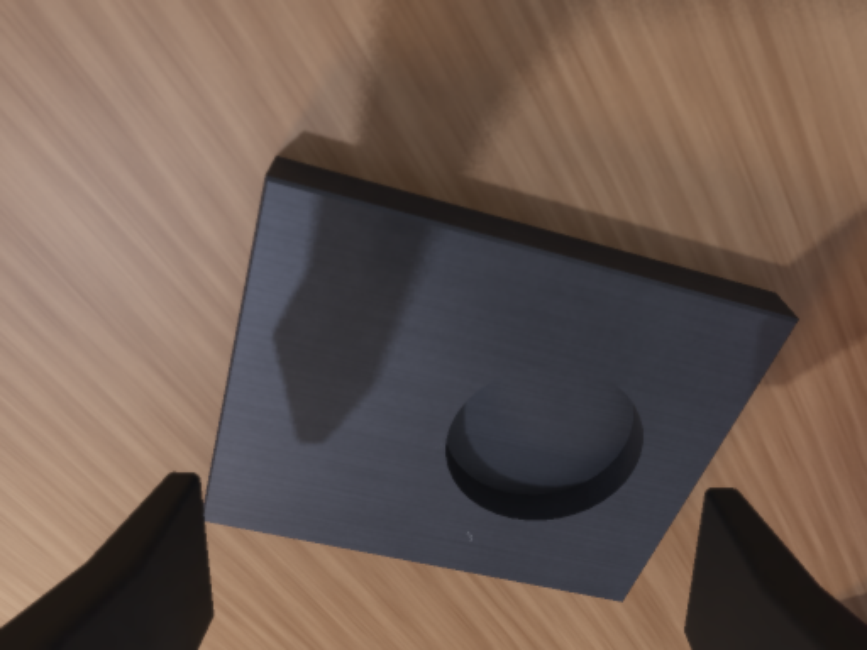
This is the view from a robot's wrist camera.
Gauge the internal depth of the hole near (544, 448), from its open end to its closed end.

0.6 centimetres.

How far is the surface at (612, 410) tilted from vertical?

90°.

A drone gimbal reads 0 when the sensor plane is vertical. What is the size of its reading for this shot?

60°.

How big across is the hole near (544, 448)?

3.1 centimetres.

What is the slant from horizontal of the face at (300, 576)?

0°.

